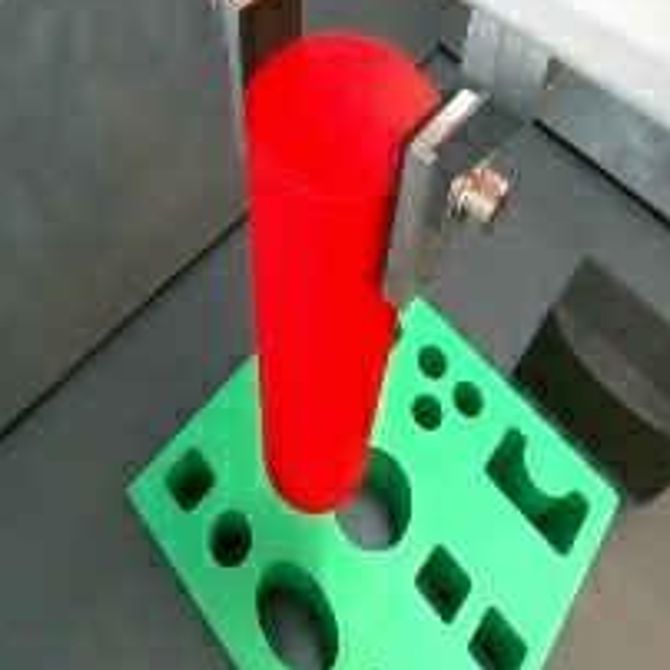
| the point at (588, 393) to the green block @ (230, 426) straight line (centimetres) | 26.0 |
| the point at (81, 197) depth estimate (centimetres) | 38.9 |
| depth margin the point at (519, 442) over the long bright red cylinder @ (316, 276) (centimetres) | 23.2 |
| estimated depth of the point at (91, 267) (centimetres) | 39.9 |
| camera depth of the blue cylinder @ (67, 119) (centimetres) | not in the image |
